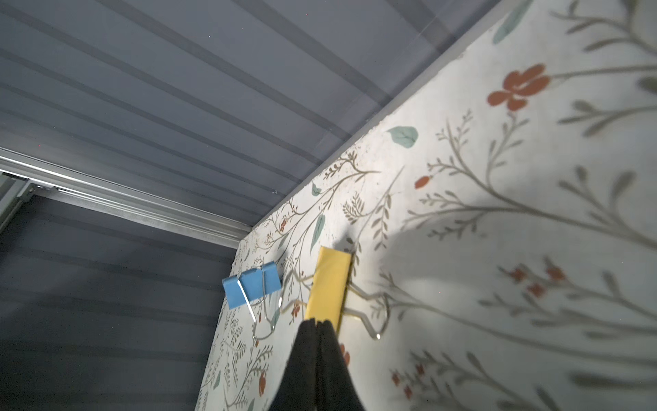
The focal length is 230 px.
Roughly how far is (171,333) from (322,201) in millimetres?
424

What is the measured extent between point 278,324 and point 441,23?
0.795ft

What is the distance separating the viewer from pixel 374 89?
0.192 metres

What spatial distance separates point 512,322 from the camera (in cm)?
6.6

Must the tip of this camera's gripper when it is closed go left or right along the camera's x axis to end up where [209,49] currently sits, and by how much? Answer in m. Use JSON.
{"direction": "left", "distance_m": 0.086}

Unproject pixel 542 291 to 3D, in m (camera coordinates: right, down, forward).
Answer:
(0.061, 0.023, 0.063)

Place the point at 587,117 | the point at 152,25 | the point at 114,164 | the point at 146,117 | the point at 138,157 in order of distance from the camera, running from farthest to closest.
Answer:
the point at 114,164 → the point at 138,157 → the point at 146,117 → the point at 152,25 → the point at 587,117

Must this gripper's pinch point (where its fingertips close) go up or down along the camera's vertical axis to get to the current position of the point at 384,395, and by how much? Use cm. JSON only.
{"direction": "down", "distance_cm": 2.3}

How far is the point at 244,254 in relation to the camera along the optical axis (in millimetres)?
414

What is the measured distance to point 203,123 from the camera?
255 millimetres

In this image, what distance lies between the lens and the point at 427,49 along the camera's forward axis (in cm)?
16.1

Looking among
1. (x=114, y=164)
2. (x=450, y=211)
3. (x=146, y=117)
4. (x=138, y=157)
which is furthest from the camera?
(x=114, y=164)

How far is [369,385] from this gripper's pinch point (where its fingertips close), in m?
0.034

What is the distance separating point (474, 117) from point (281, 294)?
19.7 cm

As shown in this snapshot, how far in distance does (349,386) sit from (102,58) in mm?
291

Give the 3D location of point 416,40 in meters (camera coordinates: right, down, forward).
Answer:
(0.067, -0.102, 0.157)

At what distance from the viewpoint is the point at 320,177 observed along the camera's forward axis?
0.739ft

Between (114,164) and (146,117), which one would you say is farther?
(114,164)

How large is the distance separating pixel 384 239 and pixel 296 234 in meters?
0.126

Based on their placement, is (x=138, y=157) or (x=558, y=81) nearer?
(x=558, y=81)

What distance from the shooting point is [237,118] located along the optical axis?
0.795 ft

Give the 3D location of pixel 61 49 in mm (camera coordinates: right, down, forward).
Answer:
(-223, -122, 199)

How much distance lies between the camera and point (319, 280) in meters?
0.131

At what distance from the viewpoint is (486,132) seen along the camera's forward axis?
91 millimetres

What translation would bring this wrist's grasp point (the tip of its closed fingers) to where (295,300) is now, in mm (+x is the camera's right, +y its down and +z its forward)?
(-19, 25, 94)

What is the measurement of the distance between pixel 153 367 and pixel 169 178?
1.016 feet
